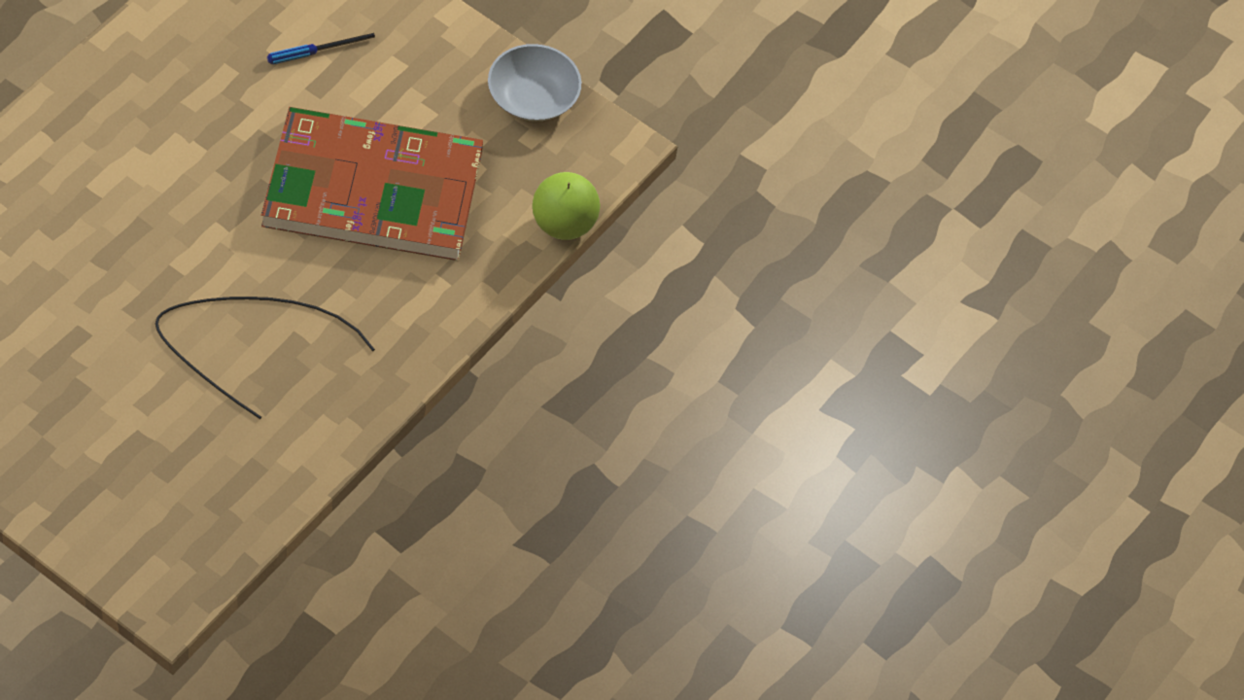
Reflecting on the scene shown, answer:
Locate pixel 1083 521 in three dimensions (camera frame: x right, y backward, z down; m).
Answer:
(0.665, -4.469, 0.247)

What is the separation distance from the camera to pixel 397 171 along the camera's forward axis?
3640 mm

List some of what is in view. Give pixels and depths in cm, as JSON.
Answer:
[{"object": "screwdriver", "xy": [310, 50], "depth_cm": 373.8}]

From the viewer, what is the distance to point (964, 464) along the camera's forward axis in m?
4.503

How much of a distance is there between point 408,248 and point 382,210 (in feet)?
0.177

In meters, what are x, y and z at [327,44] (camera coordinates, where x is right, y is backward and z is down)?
(-0.357, -3.748, -0.370)

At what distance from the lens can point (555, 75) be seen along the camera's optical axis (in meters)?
3.755

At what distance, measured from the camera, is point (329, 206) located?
11.831ft

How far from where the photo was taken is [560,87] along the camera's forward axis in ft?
12.298

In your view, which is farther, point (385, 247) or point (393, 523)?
point (393, 523)

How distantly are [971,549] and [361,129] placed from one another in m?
1.237

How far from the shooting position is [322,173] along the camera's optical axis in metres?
3.630

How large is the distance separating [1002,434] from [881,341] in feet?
0.752

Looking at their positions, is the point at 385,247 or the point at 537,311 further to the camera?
the point at 537,311

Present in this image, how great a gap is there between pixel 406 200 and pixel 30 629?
1.000 meters

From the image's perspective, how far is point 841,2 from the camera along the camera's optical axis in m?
4.938

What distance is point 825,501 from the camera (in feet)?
14.601

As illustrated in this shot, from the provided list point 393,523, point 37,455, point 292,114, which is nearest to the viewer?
point 37,455
